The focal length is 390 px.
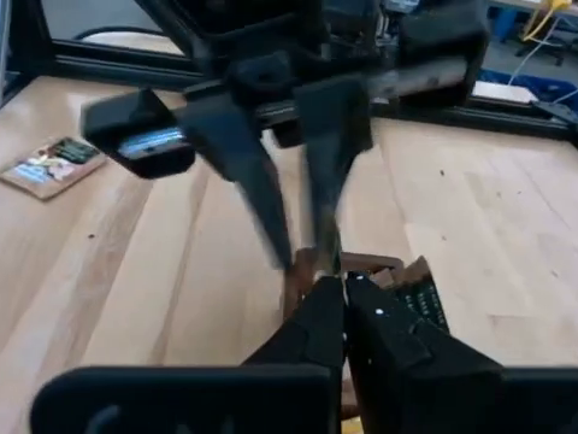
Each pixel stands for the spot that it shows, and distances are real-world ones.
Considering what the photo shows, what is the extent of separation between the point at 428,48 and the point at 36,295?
0.911 ft

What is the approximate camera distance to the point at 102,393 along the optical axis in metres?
0.036

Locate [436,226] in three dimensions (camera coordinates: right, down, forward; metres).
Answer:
(0.142, 0.009, 0.372)

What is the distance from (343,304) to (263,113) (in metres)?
0.126

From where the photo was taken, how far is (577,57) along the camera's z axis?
133.36 inches

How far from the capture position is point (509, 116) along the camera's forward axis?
0.539m

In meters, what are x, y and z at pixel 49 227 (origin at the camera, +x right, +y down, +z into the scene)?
(-0.186, 0.008, 0.311)

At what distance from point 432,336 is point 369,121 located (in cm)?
12.4

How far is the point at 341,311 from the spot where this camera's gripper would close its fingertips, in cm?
2.9

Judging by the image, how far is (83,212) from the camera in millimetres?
327

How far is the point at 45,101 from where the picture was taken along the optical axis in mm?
443

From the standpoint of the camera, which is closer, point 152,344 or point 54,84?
point 152,344

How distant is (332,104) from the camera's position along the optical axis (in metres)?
0.161

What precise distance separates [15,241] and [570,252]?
0.482 m

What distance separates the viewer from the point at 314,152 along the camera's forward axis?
0.531ft

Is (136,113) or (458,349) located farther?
(136,113)

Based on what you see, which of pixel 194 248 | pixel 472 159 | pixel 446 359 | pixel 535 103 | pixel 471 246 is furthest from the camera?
pixel 535 103

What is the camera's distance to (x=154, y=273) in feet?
0.957

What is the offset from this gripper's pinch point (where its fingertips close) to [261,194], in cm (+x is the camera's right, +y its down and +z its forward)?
(-2.6, -2.9, 5.8)

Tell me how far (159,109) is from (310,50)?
0.077 metres

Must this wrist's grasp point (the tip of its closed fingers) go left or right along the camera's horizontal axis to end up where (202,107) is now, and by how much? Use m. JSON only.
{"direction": "left", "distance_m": 0.052}

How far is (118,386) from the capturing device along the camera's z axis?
0.036m

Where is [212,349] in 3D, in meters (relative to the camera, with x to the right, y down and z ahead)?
(-0.049, 0.085, 0.254)

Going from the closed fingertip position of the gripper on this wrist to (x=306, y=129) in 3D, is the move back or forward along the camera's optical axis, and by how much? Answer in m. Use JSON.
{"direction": "forward", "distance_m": 0.055}

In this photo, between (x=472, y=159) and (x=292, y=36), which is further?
(x=472, y=159)

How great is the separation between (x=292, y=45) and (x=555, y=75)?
372.2 centimetres

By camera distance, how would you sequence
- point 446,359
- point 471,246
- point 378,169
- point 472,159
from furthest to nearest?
point 472,159
point 378,169
point 471,246
point 446,359
